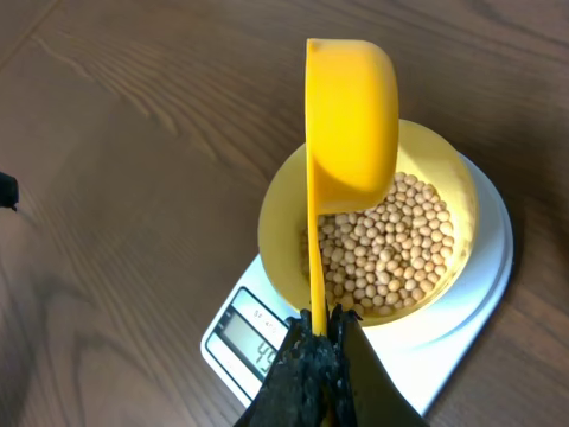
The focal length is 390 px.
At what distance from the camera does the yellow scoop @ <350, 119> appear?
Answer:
11.4 centimeters.
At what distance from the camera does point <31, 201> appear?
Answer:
49.9 centimeters.
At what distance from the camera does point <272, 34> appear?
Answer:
41.9 centimeters.
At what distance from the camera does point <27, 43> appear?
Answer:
70.1 centimeters.
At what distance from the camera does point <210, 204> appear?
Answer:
36.3 centimeters.
